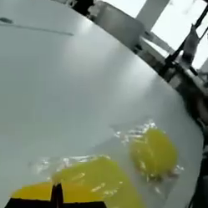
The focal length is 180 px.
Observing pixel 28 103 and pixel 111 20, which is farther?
pixel 111 20

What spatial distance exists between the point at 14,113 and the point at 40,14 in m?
0.540

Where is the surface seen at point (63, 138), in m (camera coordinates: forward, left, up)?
(0.216, 0.049, -0.043)

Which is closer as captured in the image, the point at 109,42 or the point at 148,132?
the point at 148,132

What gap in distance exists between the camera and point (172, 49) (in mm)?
4363

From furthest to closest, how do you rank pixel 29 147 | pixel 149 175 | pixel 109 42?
pixel 109 42, pixel 149 175, pixel 29 147

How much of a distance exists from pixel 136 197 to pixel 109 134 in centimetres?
12.8

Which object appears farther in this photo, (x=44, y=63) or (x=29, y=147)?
(x=44, y=63)

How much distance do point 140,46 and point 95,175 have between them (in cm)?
233.9

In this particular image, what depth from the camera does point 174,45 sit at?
4337mm

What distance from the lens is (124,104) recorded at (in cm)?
38.9

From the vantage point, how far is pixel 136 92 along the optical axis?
0.486 m

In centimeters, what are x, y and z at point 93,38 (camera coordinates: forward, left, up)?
(67.9, 3.5, 26.0)

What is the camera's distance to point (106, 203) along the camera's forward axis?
13.4 centimetres

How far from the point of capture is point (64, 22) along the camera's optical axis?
665 mm

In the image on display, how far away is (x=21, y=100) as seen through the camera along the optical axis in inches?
8.51

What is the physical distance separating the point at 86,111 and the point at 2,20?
0.339 meters

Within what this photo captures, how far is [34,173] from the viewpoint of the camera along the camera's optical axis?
157 millimetres

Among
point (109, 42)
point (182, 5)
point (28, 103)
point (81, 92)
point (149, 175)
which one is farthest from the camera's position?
point (182, 5)

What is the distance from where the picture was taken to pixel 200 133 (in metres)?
0.615

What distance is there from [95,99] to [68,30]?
0.386 m

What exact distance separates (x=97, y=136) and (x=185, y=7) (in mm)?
5083

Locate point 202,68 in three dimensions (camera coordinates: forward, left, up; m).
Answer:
(3.926, -2.557, 0.850)
